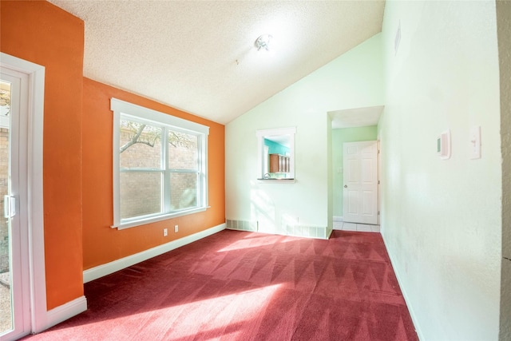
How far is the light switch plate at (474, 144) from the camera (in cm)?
81.4
